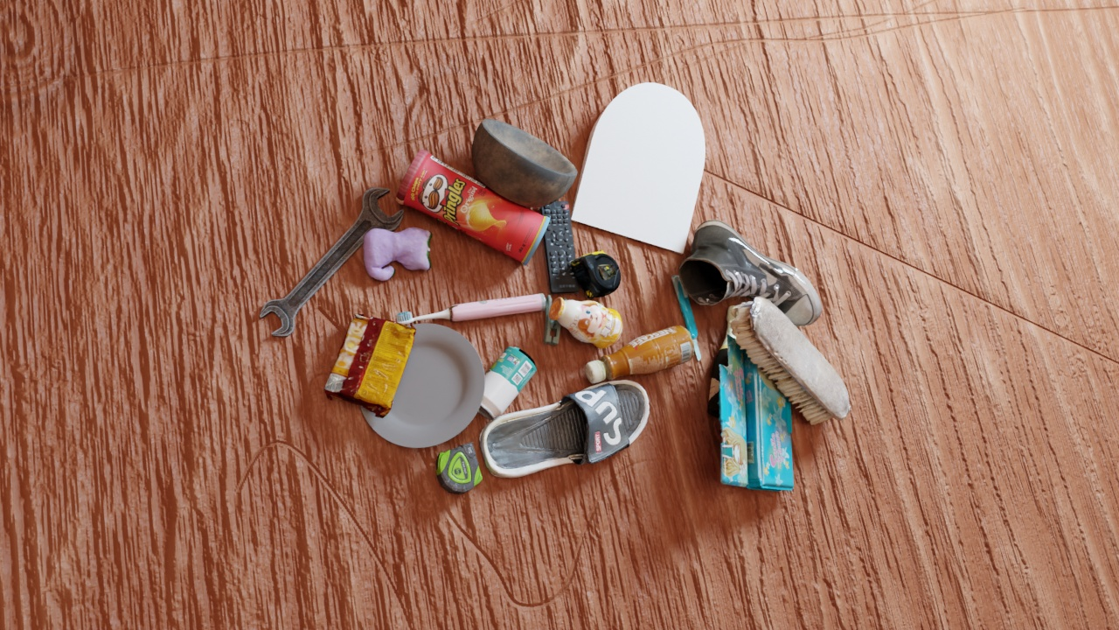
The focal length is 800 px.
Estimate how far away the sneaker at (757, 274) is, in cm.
124.6
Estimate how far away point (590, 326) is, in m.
1.158
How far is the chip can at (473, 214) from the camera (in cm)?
118.6
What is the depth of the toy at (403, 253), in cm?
116.7
